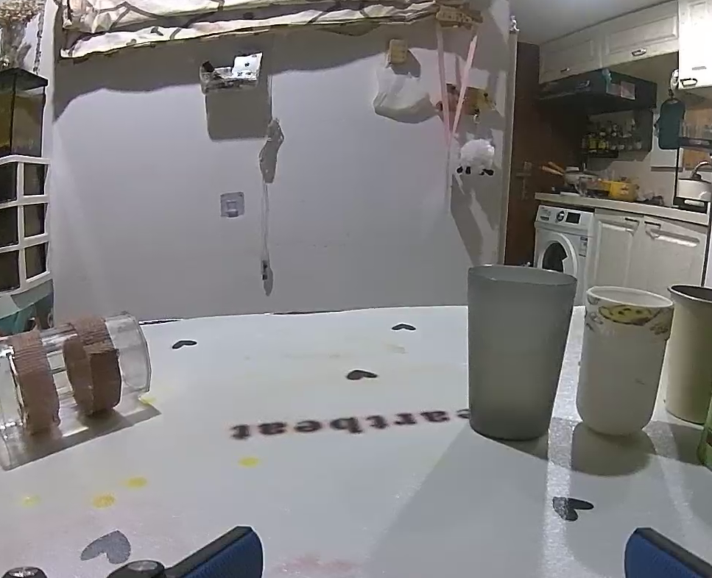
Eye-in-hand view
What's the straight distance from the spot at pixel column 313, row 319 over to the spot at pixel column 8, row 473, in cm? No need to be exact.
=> about 43 centimeters
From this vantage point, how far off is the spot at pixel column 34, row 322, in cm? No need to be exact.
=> about 112 centimeters
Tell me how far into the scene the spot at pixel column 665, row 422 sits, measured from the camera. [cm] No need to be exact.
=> about 38 centimeters
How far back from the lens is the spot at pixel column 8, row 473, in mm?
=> about 315 millimeters
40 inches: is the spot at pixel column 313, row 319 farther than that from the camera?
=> nope
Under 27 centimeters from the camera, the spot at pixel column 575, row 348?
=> nope
